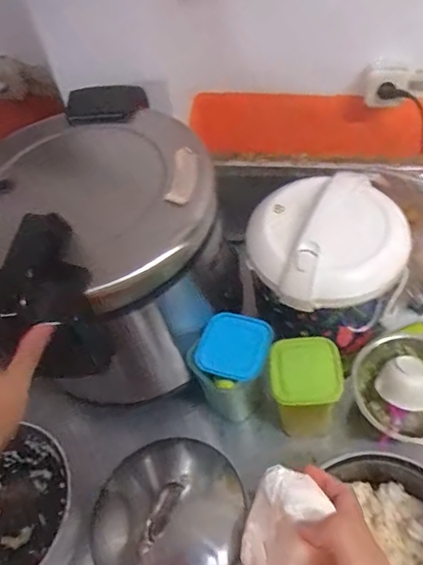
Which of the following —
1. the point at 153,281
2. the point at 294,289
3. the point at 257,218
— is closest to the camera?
the point at 153,281

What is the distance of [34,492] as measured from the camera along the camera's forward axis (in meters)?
0.801

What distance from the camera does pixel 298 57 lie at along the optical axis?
990 mm

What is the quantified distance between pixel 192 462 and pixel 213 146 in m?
0.673

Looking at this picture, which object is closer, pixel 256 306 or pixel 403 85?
pixel 256 306

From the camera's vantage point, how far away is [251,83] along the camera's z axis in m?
1.082

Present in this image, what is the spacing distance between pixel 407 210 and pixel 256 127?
1.352ft

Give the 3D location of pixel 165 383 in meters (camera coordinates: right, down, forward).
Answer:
(-0.072, 0.160, 0.790)

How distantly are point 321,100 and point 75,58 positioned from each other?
0.627 metres

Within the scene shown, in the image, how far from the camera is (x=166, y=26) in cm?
102.3

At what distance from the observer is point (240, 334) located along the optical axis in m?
0.709

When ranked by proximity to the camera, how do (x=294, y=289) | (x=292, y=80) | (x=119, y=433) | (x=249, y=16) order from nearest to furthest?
(x=294, y=289), (x=119, y=433), (x=249, y=16), (x=292, y=80)

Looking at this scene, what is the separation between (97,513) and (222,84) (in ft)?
3.016

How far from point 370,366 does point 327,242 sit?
23.0cm

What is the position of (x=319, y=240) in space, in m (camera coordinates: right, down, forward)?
(0.155, -0.061, 0.668)

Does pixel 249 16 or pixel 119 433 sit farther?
pixel 249 16

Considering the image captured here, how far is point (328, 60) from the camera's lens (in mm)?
970

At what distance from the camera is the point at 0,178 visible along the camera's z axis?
0.695m

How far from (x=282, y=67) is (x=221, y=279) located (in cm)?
55.4

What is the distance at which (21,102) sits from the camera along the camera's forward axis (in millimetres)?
1105

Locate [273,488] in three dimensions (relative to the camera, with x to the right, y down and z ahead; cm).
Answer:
(5.3, 17.1, 41.1)

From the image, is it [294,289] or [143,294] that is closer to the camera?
[143,294]

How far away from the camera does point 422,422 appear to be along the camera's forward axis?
732mm
